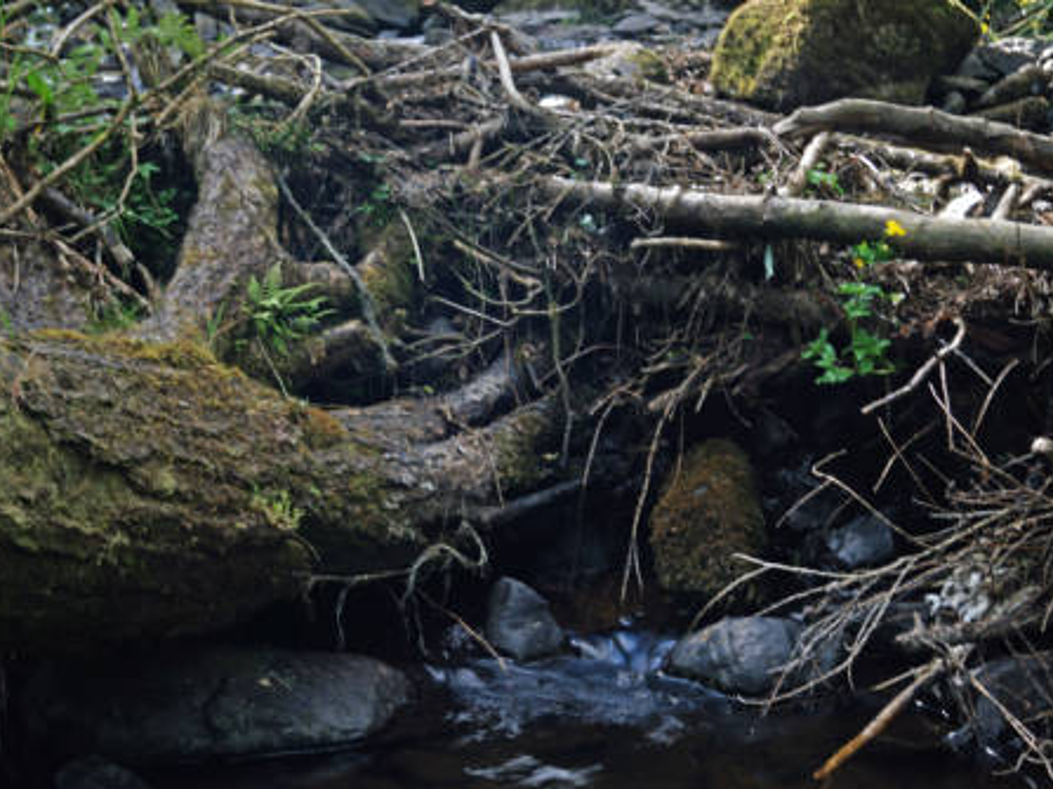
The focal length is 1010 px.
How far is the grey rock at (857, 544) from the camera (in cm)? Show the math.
Edge pixels: (826, 541), (895, 541)
Physical size: about 30.8 cm
Size in the image = 895 - 826 = 69 px
Distance from the camera = focal length * physical size / size in the image = 1010 * 30.8 / 69 = 450.8 cm
